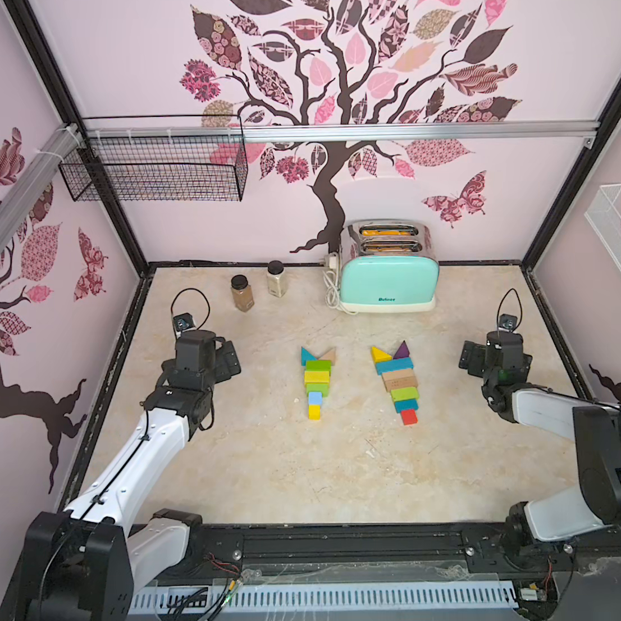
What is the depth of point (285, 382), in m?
0.986
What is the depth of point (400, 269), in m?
1.021
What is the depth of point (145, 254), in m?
1.245
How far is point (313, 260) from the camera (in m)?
1.255
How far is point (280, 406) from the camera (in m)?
0.949
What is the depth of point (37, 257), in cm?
82.2
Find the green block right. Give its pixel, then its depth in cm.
(397, 393), 96.0 cm
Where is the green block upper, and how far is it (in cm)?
(311, 366), 101.6 cm
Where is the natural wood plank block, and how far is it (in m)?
(392, 381), 0.974 m
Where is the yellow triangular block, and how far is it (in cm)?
(377, 355), 100.8 cm
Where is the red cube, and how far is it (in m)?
(409, 417), 0.927 m
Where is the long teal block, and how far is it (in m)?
(405, 364), 1.019 m
